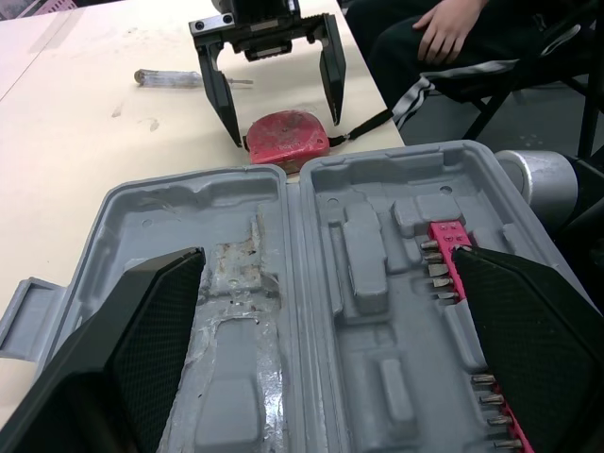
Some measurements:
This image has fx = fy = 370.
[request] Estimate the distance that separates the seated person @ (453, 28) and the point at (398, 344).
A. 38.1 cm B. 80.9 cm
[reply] B
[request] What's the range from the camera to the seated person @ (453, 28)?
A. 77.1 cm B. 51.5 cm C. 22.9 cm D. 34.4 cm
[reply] A
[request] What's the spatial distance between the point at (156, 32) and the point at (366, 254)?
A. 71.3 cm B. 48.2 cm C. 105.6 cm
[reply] B
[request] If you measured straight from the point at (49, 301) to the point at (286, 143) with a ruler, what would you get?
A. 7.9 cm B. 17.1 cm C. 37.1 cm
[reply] B
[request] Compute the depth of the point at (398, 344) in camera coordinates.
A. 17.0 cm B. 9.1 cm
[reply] A
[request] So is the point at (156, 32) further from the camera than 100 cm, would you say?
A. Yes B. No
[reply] B
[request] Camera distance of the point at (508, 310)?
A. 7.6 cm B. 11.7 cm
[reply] A
